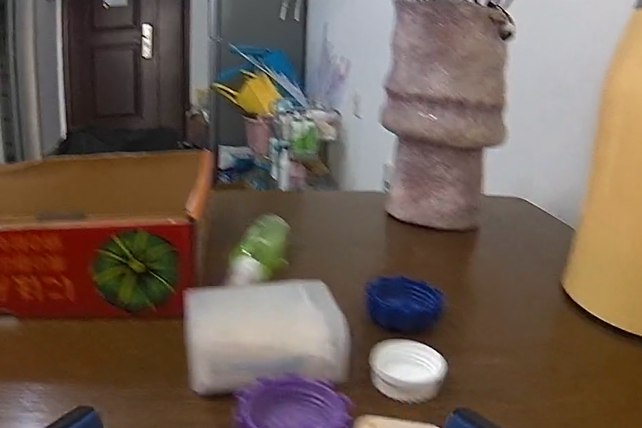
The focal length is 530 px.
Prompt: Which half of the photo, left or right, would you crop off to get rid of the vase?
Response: right

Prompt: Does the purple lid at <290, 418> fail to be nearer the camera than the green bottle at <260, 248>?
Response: no

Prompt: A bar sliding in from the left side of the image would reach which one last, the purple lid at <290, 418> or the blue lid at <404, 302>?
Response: the blue lid

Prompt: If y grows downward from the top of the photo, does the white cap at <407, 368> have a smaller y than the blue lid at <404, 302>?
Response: no

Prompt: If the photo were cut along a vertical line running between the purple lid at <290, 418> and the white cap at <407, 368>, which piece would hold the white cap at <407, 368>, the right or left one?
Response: right

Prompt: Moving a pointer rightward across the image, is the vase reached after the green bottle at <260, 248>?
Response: yes

